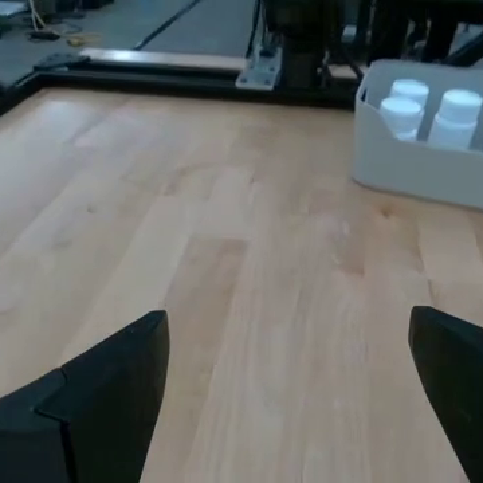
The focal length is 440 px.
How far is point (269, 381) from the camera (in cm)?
25.8
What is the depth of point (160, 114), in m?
0.541
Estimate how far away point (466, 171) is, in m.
0.362
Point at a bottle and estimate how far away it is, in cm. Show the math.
Position in the image: (455, 120)
Edge pixels: (437, 113), (477, 125)
Apparent size = sqrt((477 - 437)^2 + (125 - 113)^2) = 42 px
True size: about 3.8 cm
Depth = focal length * true size / apparent size = 440 * 3.8 / 42 = 39.8 cm
